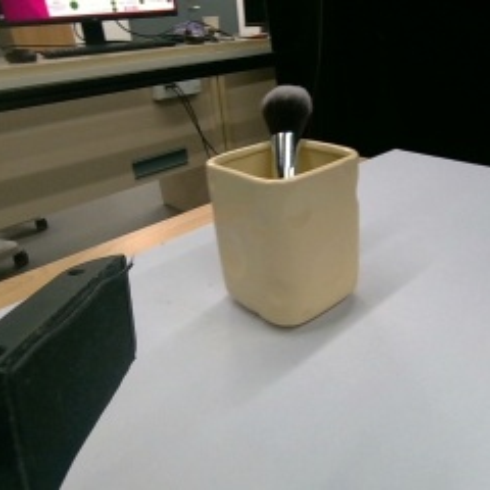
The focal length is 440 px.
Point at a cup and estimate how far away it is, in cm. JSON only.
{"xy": [284, 219], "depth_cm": 26.0}
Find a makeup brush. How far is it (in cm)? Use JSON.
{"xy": [284, 107], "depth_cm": 31.1}
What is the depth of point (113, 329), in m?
0.084
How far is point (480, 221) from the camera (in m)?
0.436
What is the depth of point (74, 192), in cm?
141.1
